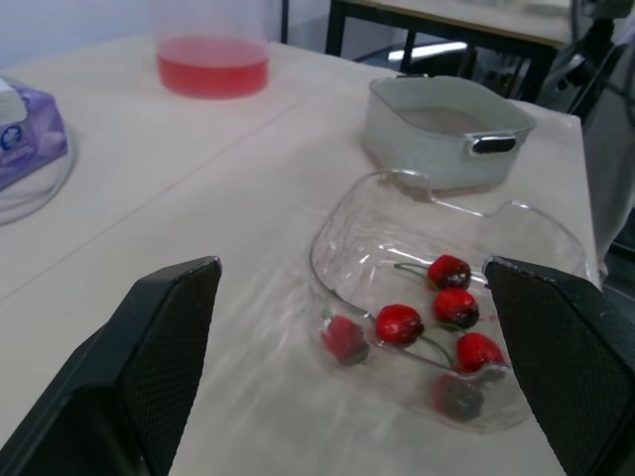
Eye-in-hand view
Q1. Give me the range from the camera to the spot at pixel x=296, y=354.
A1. Somewhere near 25.0 centimeters.

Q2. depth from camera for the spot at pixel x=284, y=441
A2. It's 21.0 centimeters away.

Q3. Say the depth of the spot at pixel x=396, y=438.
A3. 21.8 centimeters.

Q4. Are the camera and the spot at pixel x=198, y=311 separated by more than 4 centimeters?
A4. Yes

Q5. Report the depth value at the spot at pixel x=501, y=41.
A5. Close to 109.8 centimeters.

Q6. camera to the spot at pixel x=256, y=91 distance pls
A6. The camera is 58.2 centimeters from the spot at pixel x=256, y=91.

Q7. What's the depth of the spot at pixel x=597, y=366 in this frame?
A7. About 6.2 centimeters.

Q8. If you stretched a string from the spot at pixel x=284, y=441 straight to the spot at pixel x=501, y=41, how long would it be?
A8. roughly 123.9 centimeters

